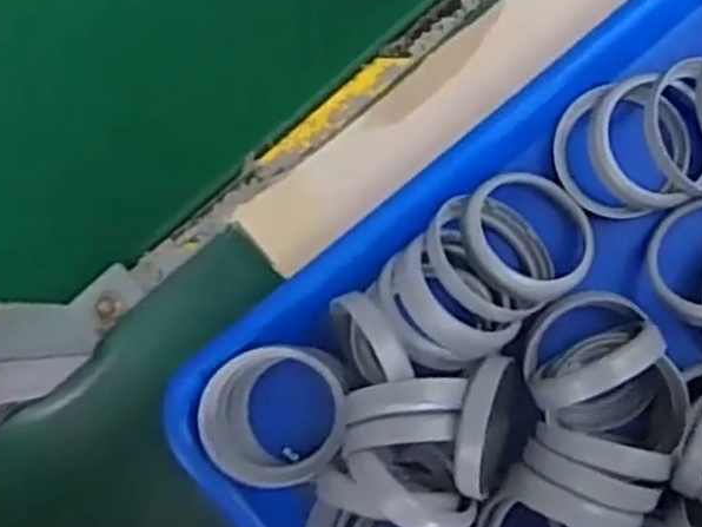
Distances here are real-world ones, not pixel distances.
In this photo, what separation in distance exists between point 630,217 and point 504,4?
0.117m

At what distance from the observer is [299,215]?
44.0 cm

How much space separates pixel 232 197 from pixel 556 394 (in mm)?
180

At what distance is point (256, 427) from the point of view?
1.432 feet

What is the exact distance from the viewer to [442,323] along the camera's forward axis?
0.374 metres

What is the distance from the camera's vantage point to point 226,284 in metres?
0.449

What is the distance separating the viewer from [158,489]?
458mm

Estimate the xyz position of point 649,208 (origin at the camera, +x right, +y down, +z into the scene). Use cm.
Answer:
(13.2, -2.5, 39.3)

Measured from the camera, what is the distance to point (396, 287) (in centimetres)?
38.1

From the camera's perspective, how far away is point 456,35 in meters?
0.433

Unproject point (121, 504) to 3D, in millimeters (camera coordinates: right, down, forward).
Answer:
(-104, 112, 457)

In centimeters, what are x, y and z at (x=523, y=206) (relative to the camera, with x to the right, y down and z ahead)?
(7.9, -2.6, 41.2)

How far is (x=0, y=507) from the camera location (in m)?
0.466

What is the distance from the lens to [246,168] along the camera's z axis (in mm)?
453
